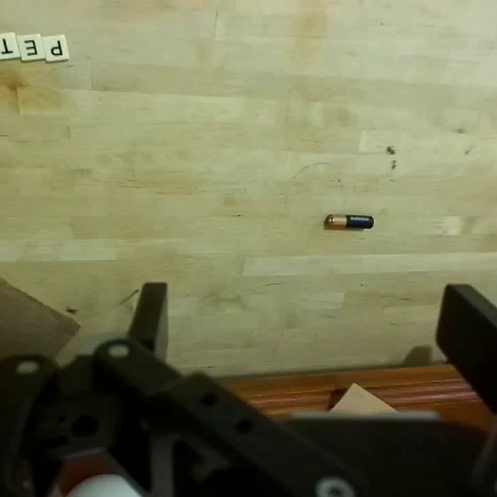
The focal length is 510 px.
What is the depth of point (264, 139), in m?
0.487
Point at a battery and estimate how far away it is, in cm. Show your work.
Pixel: (349, 221)
Opposite edges: (323, 222), (374, 222)
Apparent span = 374 − 323 = 51 px
Real span ≈ 5.6 cm
Depth = focal length × real span / apparent span = 510 × 5.6 / 51 = 56.0 cm
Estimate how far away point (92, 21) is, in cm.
41.2
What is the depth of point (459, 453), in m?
0.086
